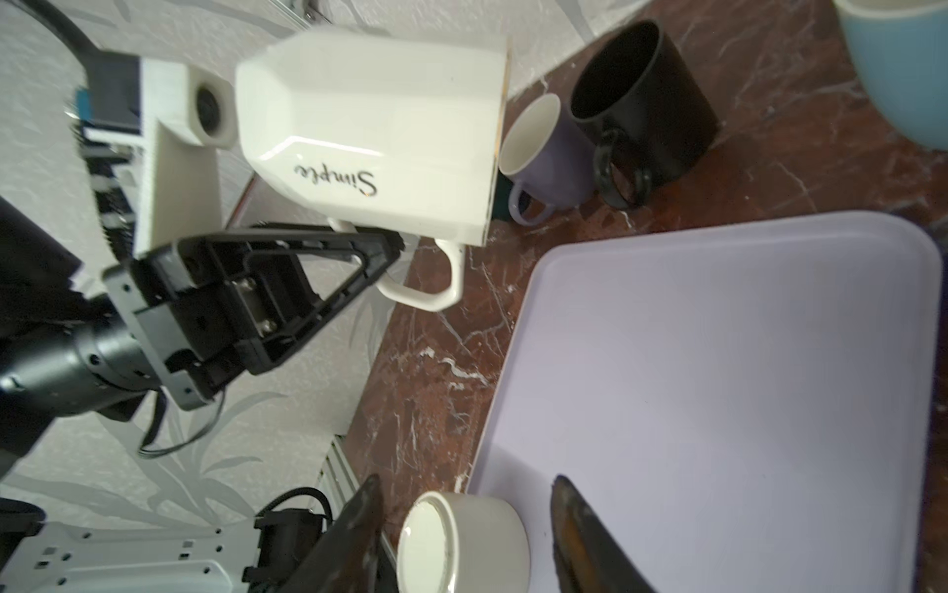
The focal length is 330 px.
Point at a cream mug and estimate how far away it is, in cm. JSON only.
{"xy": [461, 544], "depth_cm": 24.3}
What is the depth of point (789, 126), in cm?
23.9
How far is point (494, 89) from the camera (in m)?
0.119
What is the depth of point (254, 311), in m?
0.159
